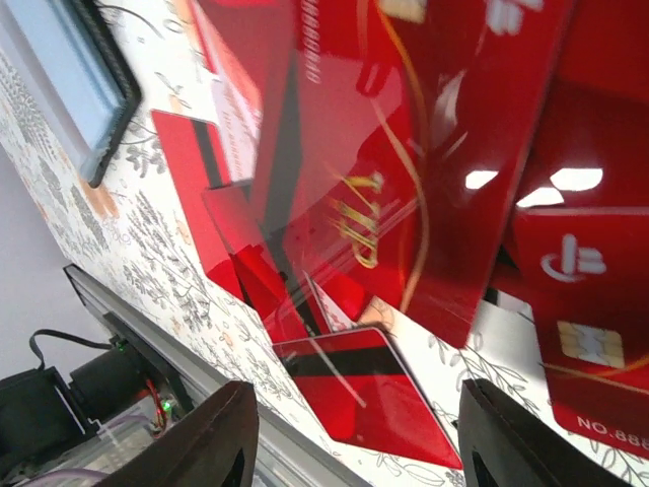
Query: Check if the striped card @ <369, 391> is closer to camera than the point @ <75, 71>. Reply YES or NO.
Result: YES
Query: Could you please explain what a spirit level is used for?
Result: A spirit level is used to check whether a surface is perfectly horizontal or vertical.
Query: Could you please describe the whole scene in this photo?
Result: Many glossy red cards, some with chips or dark stripes, are scattered over a white surface with a leafy plant pattern. A light blue object with a dark edge lies at the upper left, and a metal rail with a black device and wires is at the lower left. Two dark gripper fingers reach in from the bottom edge.
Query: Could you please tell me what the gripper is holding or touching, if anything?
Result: The gripper doesn't appear to be holding anything, as its two fingers are open and apart.
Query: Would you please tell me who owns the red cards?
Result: I can't tell from the photo.
